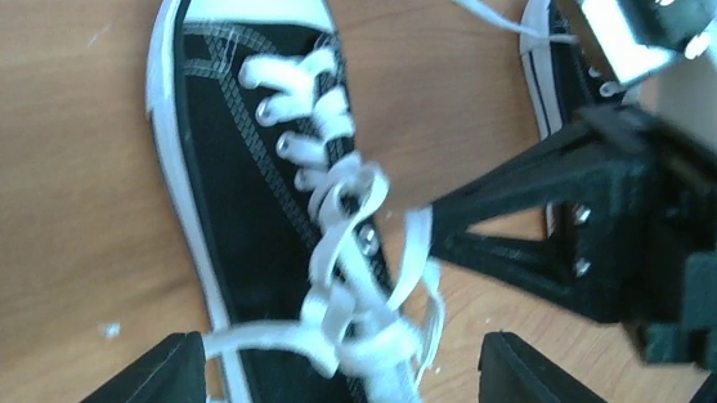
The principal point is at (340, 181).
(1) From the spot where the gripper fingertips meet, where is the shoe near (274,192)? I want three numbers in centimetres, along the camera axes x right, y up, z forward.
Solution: -2.7, 3.0, 11.1
